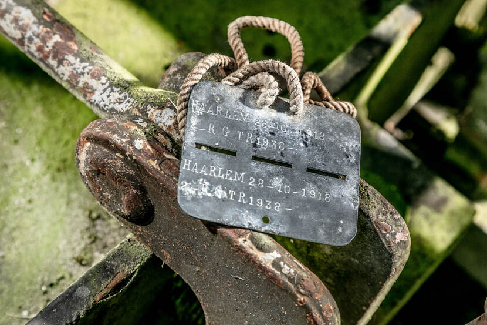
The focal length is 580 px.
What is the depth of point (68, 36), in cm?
22.5
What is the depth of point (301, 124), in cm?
17.6
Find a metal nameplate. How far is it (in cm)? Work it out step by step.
Location: (269, 166)
Edge pixels: (185, 136), (357, 197)
Apparent span = sqrt((357 - 185)**2 + (197 - 136)**2) = 182 px
Physical span ~ 5.4 cm
Depth = focal length * physical span / apparent span = 580 * 5.4 / 182 = 17.2 cm
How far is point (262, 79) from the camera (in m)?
0.173
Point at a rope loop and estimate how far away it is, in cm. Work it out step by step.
Location: (260, 72)
Edge pixels: (193, 69), (354, 106)
Apparent span = sqrt((354 - 193)**2 + (106 - 69)**2) = 165 px
Physical span ~ 5.0 cm
Depth = focal length * physical span / apparent span = 580 * 5.0 / 165 = 17.6 cm
